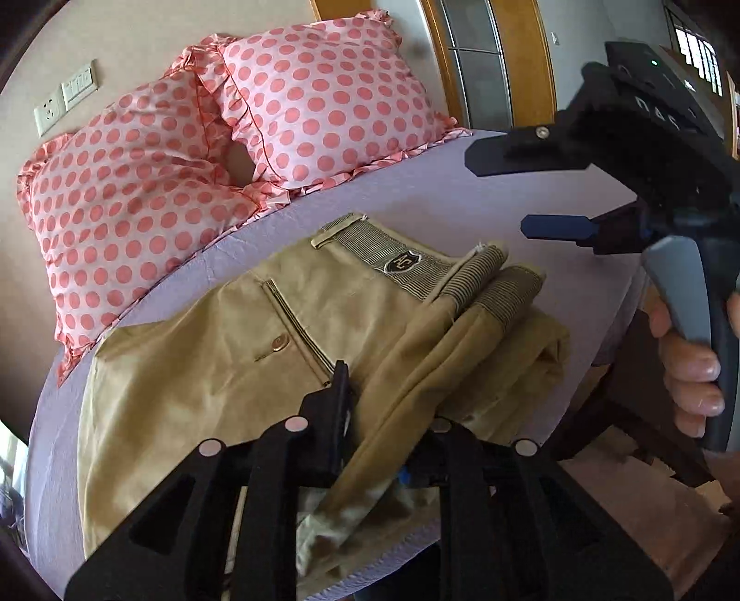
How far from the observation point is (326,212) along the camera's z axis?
13.92 inches

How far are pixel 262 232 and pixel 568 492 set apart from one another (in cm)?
40.0

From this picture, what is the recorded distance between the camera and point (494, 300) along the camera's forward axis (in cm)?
10.3

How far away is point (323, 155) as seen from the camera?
1.346 ft

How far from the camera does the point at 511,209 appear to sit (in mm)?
254

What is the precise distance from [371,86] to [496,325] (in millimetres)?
495

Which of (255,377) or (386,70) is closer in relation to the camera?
(255,377)

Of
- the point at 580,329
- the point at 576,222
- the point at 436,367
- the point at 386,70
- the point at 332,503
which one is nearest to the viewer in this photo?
the point at 332,503

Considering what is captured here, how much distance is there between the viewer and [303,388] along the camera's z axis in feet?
0.44

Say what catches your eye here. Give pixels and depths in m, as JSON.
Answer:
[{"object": "khaki pants", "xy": [241, 352], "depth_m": 0.162}, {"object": "lilac bed sheet", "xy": [440, 204], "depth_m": 0.294}]

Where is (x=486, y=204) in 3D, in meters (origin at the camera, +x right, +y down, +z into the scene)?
(0.124, -0.104, 0.271)

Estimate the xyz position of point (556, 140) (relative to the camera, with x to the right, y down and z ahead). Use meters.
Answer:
(0.066, -0.057, 0.071)

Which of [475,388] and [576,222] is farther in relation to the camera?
[576,222]

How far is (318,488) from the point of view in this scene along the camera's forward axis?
71mm

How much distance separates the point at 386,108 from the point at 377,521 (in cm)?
53.9

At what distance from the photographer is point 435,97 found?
2.251 ft

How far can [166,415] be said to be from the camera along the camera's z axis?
13.7 cm
